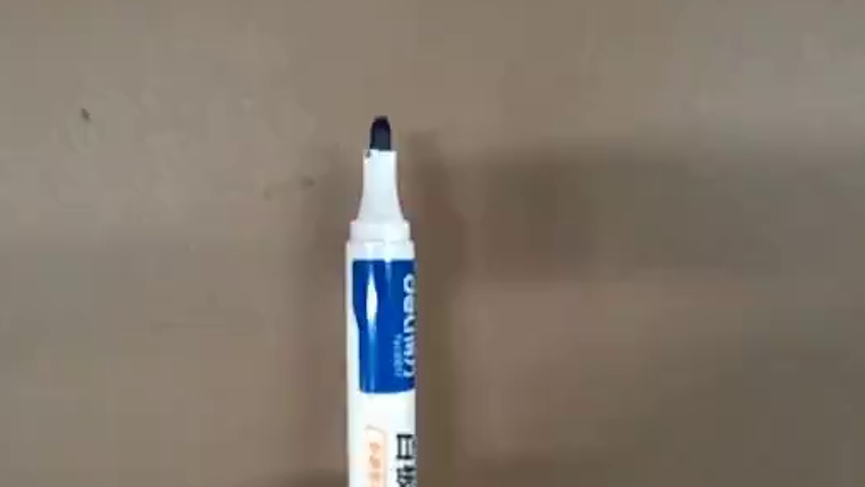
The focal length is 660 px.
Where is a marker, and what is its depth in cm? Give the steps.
Pixel: (382, 418)
Endpoints: (346, 423), (414, 422)
Span in pixels = sqrt((414 - 346)**2 + (423 - 422)**2) = 68 px
Actual span ~ 1.5 cm
Depth = focal length * actual span / span in pixels = 660 * 1.5 / 68 = 14.6 cm
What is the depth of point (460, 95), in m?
0.159
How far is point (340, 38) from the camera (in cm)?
15.7
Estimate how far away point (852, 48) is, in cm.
15.6
